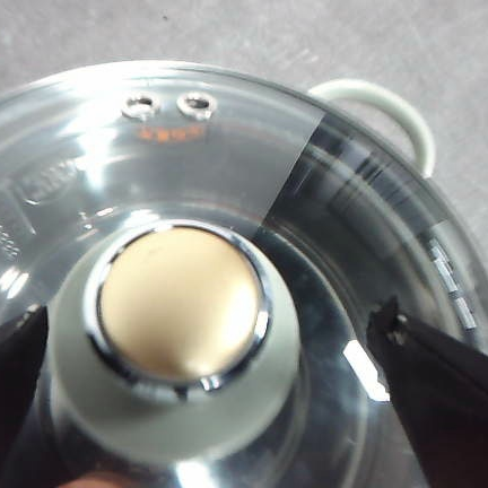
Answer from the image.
The round knob at x=181, y=308 sideways from the fingers: how far? Left by 0.007 m.
